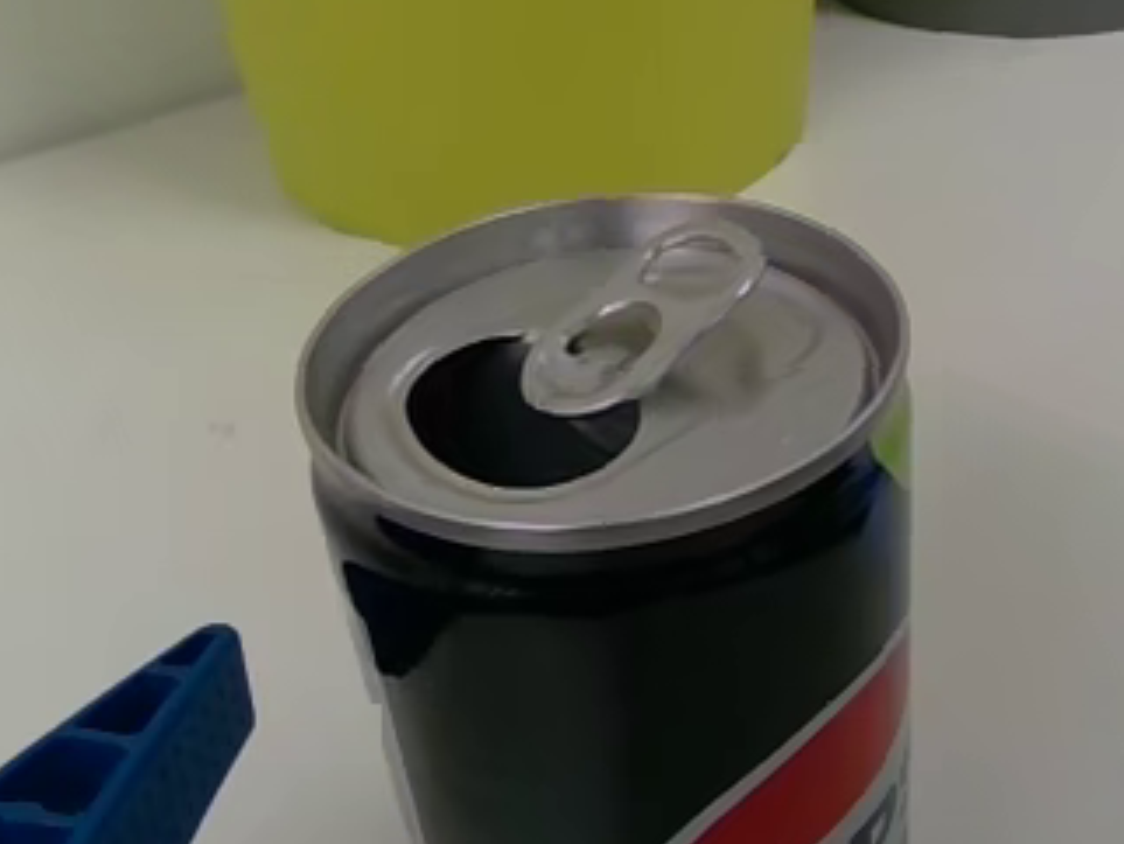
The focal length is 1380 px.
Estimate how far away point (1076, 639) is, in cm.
22.6
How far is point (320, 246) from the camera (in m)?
0.366
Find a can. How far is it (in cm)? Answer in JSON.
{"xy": [635, 712], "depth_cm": 10.5}
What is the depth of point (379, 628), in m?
0.108
